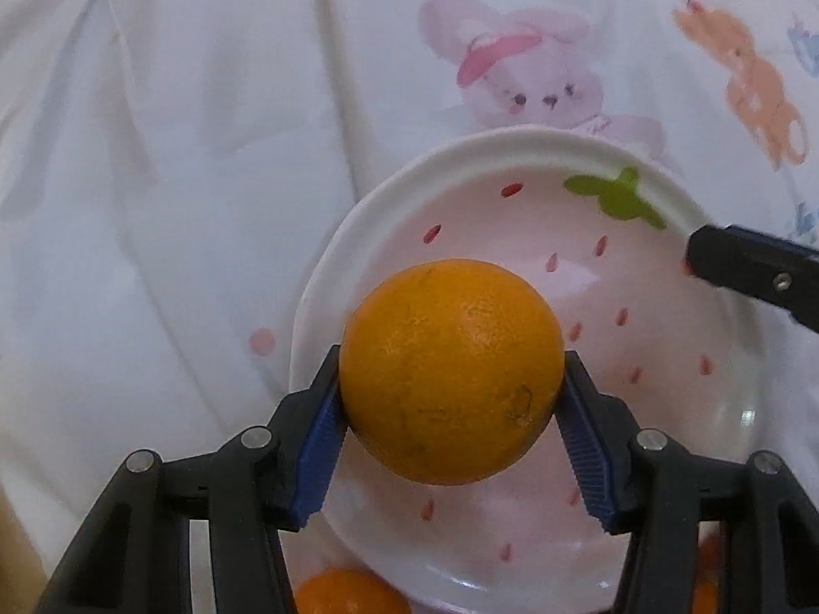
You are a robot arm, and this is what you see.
Query: Which way should someone move the white cloth at (222, 23) so it appears centred left-to-right in the photo, with the camera unchanged?
A) right
B) left
Result: A) right
Query: What camera-frame translation would place the white cloth at (222, 23) exactly where the strawberry-patterned dish at (565, 210) is (left/right, up/down, forward/back)?
A) 17 cm right / 10 cm up / 1 cm forward
B) 17 cm left / 10 cm down / 1 cm forward
C) 17 cm right / 10 cm down / 1 cm forward
D) 17 cm left / 10 cm up / 1 cm forward
Result: C) 17 cm right / 10 cm down / 1 cm forward
Query: In comparison with the white cloth at (222, 23), is the orange at (451, 354) positioned left or right in the photo?
A) right
B) left
Result: A) right
Query: Would a finger opening of 9 cm be too small for the orange at (451, 354)?
A) No
B) Yes
Result: A) No
Query: compared to the orange at (451, 354), is the white cloth at (222, 23) farther from or closer to the camera?
A) farther
B) closer
Result: A) farther
